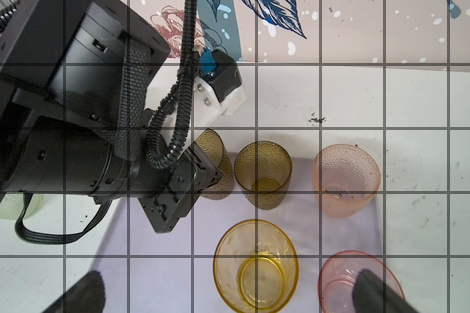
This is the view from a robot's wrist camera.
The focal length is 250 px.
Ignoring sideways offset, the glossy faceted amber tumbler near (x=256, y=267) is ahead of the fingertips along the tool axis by 0.158 m.
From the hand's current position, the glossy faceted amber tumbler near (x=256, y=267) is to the right.
